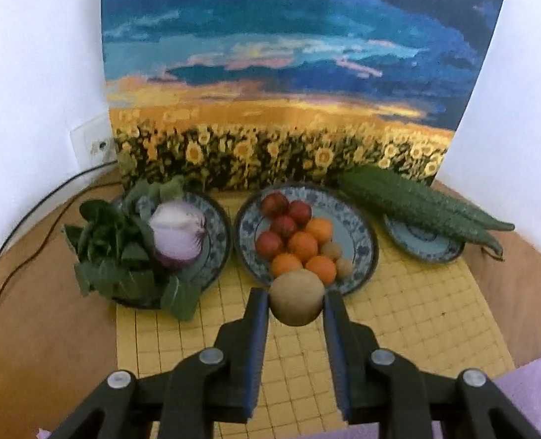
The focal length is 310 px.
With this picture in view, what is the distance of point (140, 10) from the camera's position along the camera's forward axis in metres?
0.23

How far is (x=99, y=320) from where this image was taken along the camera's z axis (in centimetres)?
27.9

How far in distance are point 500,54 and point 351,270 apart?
39.8cm

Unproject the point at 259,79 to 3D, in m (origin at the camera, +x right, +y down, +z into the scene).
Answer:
(-0.014, -0.157, 0.317)

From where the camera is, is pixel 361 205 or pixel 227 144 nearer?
pixel 227 144

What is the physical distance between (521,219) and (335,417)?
489 mm

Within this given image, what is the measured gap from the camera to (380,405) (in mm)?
64

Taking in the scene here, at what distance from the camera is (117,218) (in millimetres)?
270

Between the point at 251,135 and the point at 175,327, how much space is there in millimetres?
239

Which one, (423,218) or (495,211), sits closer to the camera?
(423,218)

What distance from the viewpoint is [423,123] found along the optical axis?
1.271 ft

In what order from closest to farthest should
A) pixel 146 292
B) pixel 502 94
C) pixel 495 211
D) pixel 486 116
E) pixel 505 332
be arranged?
pixel 146 292, pixel 505 332, pixel 502 94, pixel 486 116, pixel 495 211

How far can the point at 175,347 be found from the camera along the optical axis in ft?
0.90

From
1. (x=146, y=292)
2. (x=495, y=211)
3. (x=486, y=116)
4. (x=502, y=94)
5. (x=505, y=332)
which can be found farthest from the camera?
(x=495, y=211)

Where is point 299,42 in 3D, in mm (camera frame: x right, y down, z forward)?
(28, -193, 290)

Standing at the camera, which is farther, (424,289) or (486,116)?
(486,116)

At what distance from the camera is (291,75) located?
1.043 ft

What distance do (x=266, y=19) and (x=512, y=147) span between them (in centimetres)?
43.0

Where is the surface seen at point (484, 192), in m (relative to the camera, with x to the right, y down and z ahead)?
(0.390, -0.051, 0.456)

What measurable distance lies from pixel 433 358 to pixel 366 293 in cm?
11.6

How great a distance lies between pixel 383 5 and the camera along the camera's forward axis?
263 millimetres

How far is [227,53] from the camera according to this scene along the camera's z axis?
0.947 feet

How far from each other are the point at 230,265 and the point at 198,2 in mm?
290
